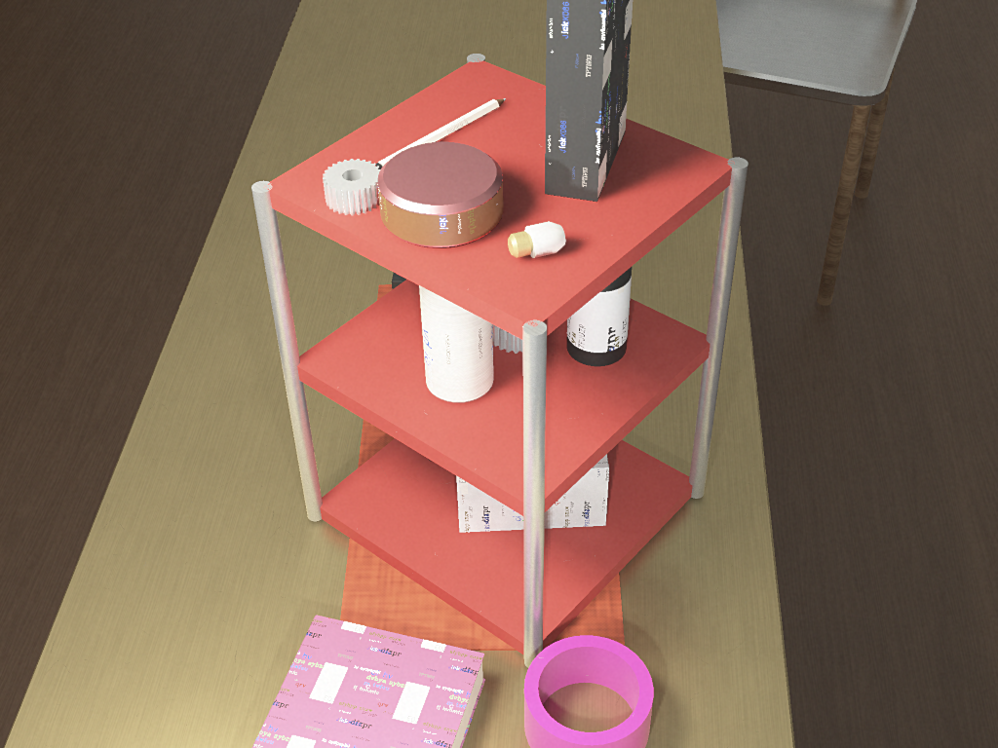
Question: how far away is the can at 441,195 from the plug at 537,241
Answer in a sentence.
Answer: The distance of the plug at 537,241 from the can at 441,195 is about 7.1 cm.

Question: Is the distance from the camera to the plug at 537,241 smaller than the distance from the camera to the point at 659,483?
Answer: Yes.

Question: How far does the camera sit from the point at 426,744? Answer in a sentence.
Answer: Along the camera's viewing axis, the point at 426,744 is 96.5 cm out.

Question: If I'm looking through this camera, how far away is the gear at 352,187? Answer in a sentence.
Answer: In camera coordinates, the gear at 352,187 has a depth of 90.1 cm.

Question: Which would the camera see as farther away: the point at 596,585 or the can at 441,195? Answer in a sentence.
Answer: Of the point at 596,585 and the can at 441,195, the one sitting further away is the point at 596,585.

